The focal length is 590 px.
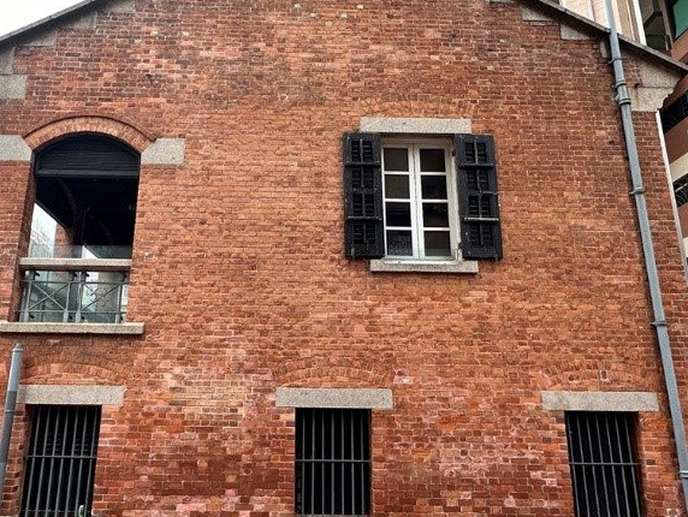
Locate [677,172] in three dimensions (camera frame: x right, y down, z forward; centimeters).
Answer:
(1345, -349, 2478)

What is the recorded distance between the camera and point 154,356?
7.28 meters

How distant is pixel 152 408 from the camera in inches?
281

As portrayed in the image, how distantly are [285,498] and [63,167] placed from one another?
5413mm

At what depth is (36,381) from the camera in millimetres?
7049

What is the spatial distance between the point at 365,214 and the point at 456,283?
4.94 ft

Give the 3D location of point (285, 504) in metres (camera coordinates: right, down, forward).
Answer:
(-0.70, 2.94, 7.01)

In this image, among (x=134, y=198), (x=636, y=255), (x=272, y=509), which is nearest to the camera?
(x=272, y=509)

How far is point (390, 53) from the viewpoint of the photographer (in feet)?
28.4

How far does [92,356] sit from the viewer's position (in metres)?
7.21

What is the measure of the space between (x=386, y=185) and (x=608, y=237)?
10.1ft

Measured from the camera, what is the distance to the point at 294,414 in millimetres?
7258

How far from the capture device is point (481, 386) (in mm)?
7559

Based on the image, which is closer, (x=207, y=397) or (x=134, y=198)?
(x=207, y=397)

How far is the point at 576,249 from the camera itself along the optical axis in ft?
26.8

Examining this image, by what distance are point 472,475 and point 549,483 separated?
94 cm

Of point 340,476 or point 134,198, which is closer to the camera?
point 340,476

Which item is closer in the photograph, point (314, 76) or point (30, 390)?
point (30, 390)

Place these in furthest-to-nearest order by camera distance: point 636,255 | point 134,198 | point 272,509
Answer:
1. point 134,198
2. point 636,255
3. point 272,509

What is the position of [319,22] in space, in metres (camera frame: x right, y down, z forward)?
(-0.38, -3.52, 8.71)

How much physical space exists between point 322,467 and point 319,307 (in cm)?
198

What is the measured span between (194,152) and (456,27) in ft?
14.1

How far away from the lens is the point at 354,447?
24.3 ft
